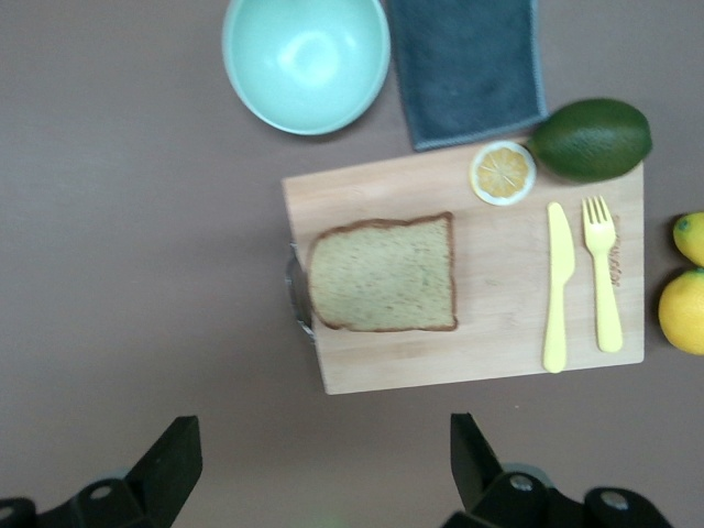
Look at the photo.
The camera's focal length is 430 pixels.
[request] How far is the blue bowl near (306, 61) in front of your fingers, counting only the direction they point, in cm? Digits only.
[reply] 25.0
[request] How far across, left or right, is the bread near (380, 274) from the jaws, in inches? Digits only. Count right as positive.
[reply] +1.5
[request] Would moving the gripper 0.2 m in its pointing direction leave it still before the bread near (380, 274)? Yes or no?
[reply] Yes.
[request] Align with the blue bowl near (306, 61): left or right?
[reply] left
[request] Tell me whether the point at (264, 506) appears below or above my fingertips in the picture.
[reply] Below.
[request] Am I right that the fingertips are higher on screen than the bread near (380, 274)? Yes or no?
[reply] No.
